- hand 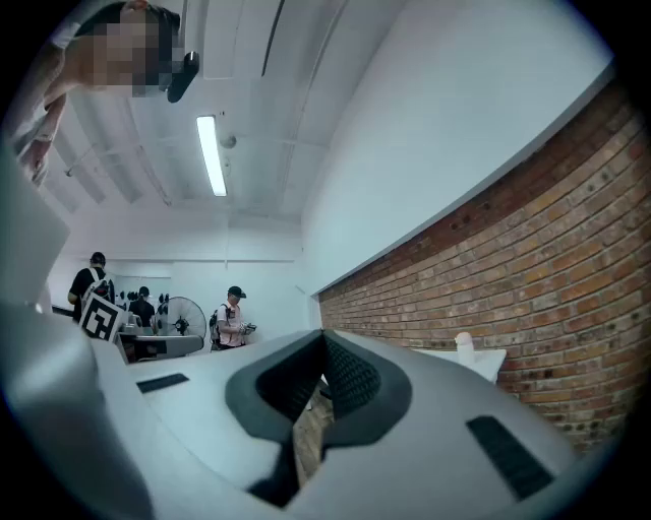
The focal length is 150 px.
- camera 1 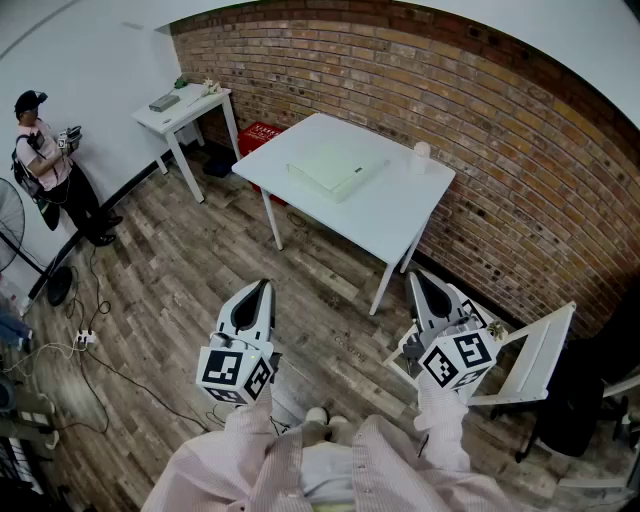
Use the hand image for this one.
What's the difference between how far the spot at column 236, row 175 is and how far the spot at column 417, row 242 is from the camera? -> 1.20 m
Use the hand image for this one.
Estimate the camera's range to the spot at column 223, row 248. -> 2.48 m
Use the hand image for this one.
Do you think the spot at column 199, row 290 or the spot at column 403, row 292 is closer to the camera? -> the spot at column 403, row 292
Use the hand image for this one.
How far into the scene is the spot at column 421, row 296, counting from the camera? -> 0.83 m
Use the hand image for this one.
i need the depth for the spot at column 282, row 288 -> 2.61 m
